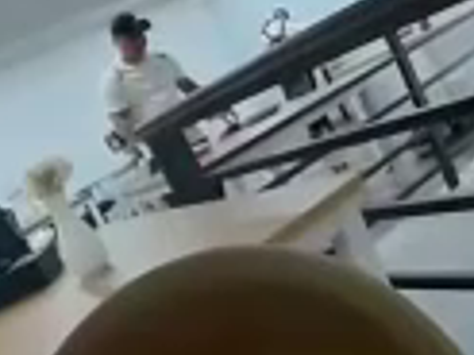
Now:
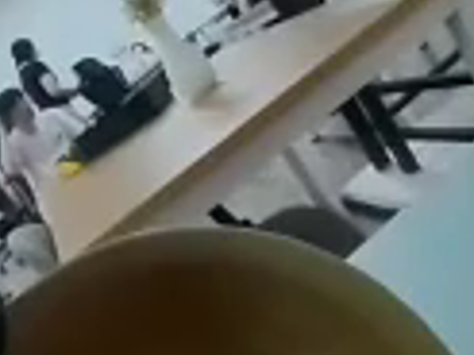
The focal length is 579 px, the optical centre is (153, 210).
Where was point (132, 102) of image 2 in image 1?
[23, 269]
